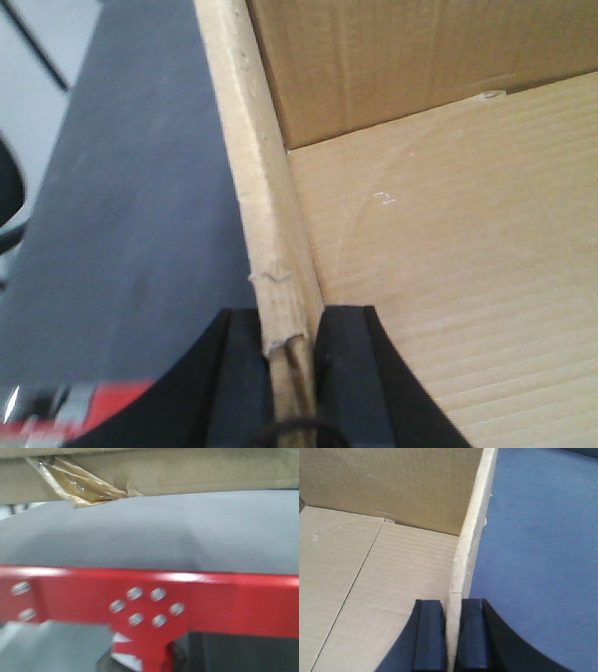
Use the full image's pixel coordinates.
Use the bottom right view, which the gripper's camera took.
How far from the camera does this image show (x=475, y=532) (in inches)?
4.36

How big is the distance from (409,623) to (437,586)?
210mm

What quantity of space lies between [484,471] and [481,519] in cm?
2.6

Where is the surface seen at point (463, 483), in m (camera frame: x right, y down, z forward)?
(0.017, -0.075, 0.253)

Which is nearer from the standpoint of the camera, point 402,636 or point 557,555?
point 402,636

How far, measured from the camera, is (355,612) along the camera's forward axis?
0.941 ft

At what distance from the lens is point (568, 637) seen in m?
0.421

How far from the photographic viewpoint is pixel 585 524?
0.610 metres

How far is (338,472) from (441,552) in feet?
0.542

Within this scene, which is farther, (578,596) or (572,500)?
(572,500)

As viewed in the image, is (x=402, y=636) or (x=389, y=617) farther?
(x=389, y=617)

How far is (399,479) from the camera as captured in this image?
0.276m

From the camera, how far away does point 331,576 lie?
311 mm

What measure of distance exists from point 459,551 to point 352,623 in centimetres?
23.0

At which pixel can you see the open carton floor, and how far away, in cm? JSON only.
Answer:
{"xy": [359, 578], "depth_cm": 30.9}

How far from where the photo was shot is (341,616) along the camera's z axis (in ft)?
0.935

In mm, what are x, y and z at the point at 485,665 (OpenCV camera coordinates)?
(12, 36, 74)

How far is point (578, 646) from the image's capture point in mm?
412
